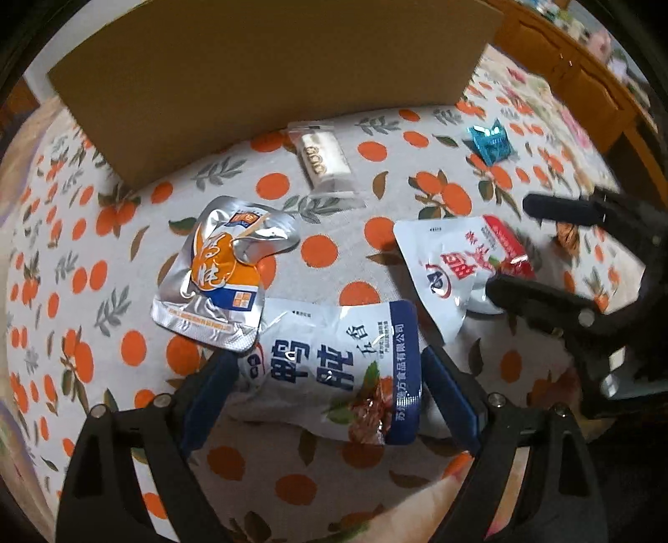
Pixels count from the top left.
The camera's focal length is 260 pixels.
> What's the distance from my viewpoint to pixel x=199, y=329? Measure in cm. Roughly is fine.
Roughly 11 cm.
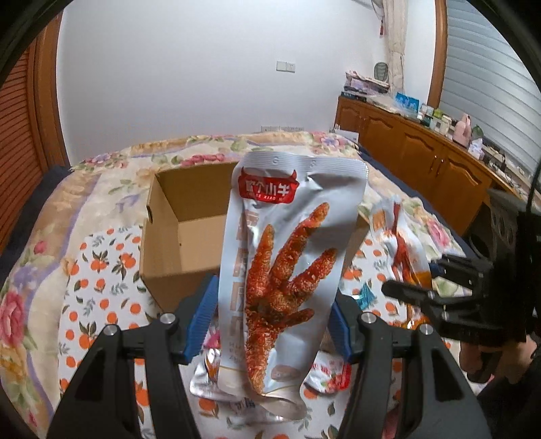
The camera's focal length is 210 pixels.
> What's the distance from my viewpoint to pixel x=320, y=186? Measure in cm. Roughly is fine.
Roughly 9 cm.
